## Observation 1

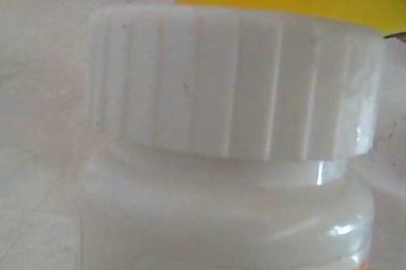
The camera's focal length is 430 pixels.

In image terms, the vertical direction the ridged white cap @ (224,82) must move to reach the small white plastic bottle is down.
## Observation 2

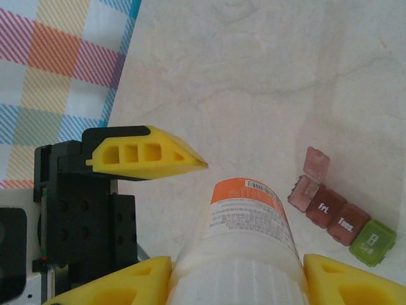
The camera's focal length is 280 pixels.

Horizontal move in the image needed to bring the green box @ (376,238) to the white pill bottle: left.
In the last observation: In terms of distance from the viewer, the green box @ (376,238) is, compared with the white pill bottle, farther.
